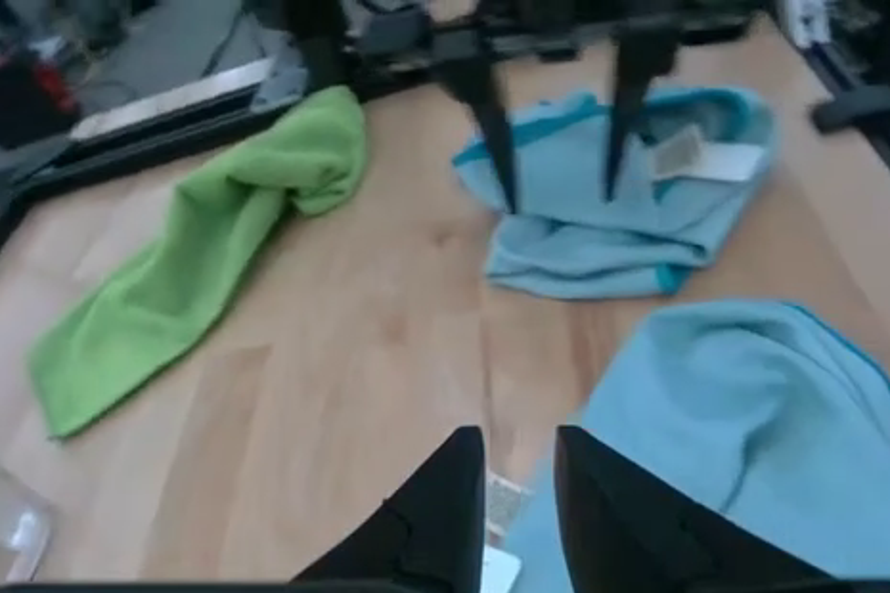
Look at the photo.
Does the left half of the photo contain less or more of the cloth located at [741, 402] than the right half?
Options: less | more
less
A puck slides from the cloth located at [741, 402] horizontally toward the right border of the image. Will it go over the image's central vertical line?
Options: no | yes
no
Should someone behind the camera, looking the same way, grab the lime green towel located at [138, 324] with their right or left hand to avoid reaching across their body?
Options: left | right
left
